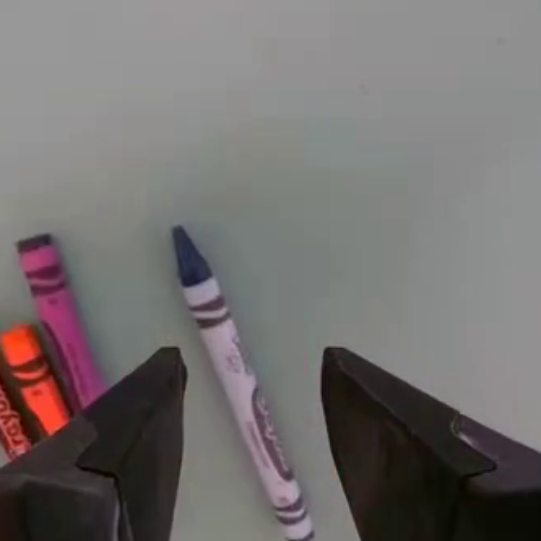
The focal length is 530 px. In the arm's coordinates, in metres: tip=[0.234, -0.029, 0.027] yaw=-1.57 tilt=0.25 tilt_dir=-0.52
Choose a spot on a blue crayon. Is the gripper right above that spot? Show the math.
Blue crayon: pixel (234, 384)
Going straight down, the gripper lands at: (238, 354)
Error right in the picture ~ -0.001 m
Error up in the picture ~ -0.007 m
Picture right, in the arm's axes = (cos(yaw), sin(yaw)) = (cos(-1.57), sin(-1.57)) = (0.001, -1.000)
Picture up, in the arm's axes = (-sin(yaw), cos(yaw)) = (1.000, 0.001)
Move = error right * picture right + error up * picture up = -0.001 * (0.001, -1.000) + (-0.007) * (1.000, 0.001) = (-0.007, 0.001) m
Goal = tip + move = (0.234, -0.029) + (-0.007, 0.001) = (0.227, -0.028) m
Distance to move = sqrt((-0.007)**2 + 0.001**2) = 0.007 m
Lined up (within 0.02 m)? 0.007 < 0.02, so yes
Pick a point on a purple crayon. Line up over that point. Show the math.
Purple crayon: pixel (57, 315)
Going straight down, the gripper lands at: (238, 354)
Error right in the picture ~ -0.042 m
Error up in the picture ~ 0.011 m
Picture right, in the arm's axes = (cos(yaw), sin(yaw)) = (cos(-1.57), sin(-1.57)) = (0.001, -1.000)
Picture up, in the arm's axes = (-sin(yaw), cos(yaw)) = (1.000, 0.001)
Move = error right * picture right + error up * picture up = -0.042 * (0.001, -1.000) + 0.011 * (1.000, 0.001) = (0.011, 0.042) m
Goal = tip + move = (0.234, -0.029) + (0.011, 0.042) = (0.245, 0.013) m
Distance to move = sqrt(0.011**2 + 0.042**2) = 0.043 m
Lined up before moving (within 0.02 m)? 0.043 >= 0.02, so no
